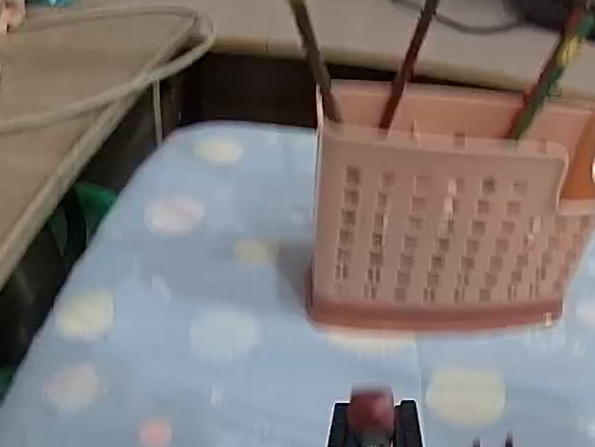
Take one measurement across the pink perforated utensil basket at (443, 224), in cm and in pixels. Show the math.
Actual size ~ 15.8 cm
Edges: (451, 329), (466, 89)
Size in pixels = sqrt((466 - 451)**2 + (329 - 89)**2) = 240 px
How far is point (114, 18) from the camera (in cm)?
58.4
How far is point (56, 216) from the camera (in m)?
0.603
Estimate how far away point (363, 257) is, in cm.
34.6
